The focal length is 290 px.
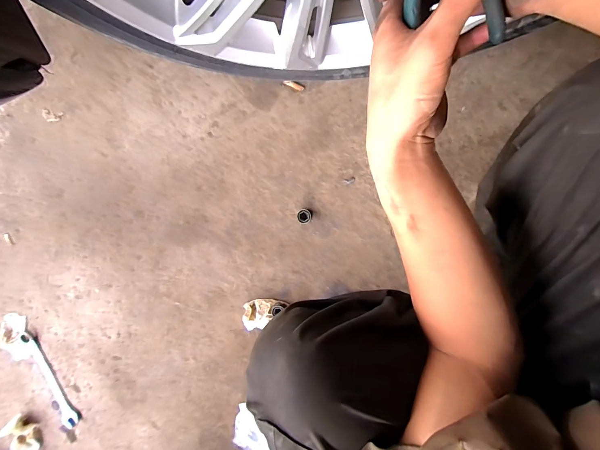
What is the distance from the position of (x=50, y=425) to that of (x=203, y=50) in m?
1.060

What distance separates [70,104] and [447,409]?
34.95 inches

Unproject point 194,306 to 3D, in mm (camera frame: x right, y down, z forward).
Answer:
(-250, 191, 690)

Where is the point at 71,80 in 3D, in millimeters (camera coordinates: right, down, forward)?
(-527, -335, 652)

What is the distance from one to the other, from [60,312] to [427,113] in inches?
36.51

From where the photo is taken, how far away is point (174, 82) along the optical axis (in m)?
0.619

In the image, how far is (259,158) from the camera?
618mm

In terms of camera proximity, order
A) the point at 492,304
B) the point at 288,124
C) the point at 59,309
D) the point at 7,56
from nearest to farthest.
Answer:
the point at 492,304 → the point at 7,56 → the point at 288,124 → the point at 59,309

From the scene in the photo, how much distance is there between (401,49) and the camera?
181 mm

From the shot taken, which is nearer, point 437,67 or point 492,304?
point 437,67

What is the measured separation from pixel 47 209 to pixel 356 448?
82.2 centimetres

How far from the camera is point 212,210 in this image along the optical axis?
65.3 centimetres

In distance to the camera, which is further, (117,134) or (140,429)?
(140,429)

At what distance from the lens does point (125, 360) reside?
29.09 inches

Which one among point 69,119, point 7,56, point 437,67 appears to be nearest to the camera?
point 437,67

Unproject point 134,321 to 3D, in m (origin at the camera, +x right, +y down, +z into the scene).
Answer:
(-0.408, 0.236, 0.716)

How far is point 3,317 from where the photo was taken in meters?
0.764

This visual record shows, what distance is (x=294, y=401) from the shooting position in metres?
0.219

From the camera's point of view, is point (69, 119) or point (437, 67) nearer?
point (437, 67)

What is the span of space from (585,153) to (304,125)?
1.499ft

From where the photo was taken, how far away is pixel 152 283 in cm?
70.5

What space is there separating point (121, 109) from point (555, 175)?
0.764 meters

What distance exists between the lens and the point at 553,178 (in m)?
0.246
